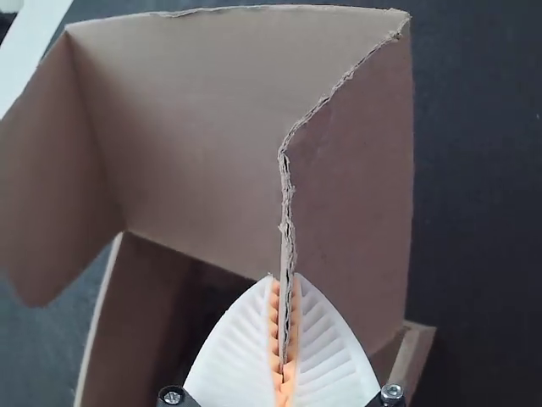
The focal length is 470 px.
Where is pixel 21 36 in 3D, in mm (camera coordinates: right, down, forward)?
(-376, -261, 535)

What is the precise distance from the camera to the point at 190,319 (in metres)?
0.32

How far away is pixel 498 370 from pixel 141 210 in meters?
0.23

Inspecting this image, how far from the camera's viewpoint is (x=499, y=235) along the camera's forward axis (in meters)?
0.25

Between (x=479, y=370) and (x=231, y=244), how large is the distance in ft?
0.53

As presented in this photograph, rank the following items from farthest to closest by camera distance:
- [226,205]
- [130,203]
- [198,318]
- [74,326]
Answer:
1. [74,326]
2. [198,318]
3. [130,203]
4. [226,205]

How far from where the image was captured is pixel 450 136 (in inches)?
11.11

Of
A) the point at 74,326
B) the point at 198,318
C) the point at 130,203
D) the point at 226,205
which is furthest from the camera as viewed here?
the point at 74,326

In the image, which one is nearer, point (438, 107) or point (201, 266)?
point (438, 107)

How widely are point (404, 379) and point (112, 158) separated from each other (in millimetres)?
181

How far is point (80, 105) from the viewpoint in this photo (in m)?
0.21

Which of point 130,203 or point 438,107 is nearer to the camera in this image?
point 130,203

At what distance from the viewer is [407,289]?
0.890ft

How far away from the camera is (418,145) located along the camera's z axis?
0.29 metres

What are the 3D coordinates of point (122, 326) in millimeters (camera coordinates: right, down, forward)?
(-96, 70, 268)

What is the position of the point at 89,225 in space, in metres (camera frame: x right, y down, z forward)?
(-0.104, 0.007, 0.239)

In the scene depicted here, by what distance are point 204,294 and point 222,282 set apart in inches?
0.66

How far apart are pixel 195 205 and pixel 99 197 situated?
63mm

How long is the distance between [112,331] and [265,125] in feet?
0.54

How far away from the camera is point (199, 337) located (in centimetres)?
31.4

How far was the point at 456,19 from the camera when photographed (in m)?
0.30

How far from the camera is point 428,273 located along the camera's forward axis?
0.27m

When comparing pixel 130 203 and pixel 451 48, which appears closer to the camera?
pixel 130 203
